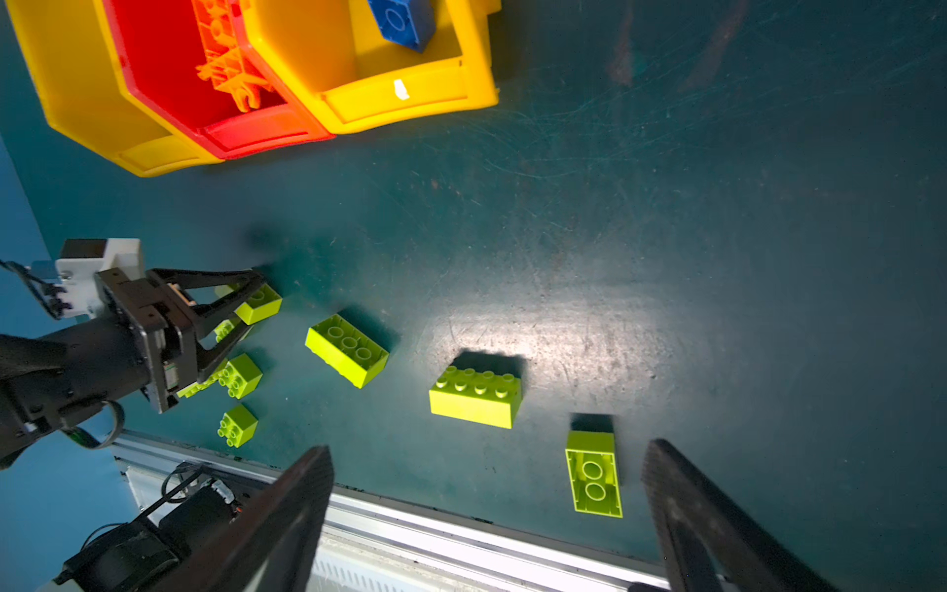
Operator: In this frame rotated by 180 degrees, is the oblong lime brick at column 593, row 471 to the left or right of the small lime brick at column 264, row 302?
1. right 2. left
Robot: 2
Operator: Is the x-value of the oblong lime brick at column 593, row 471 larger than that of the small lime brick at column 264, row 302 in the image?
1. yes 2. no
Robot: 1
